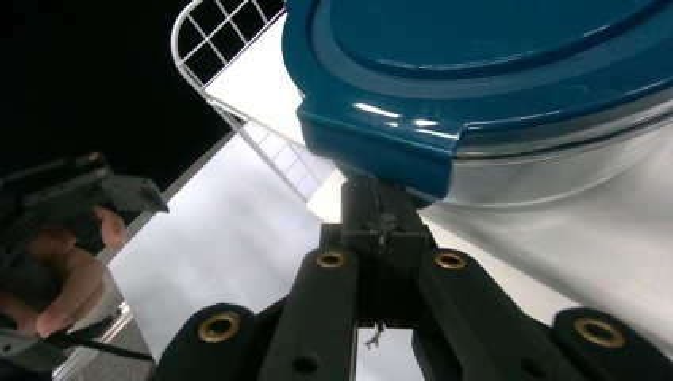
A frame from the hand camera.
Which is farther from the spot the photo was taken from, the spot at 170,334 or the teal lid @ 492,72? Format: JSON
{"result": "spot at 170,334"}

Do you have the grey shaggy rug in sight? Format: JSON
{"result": false}

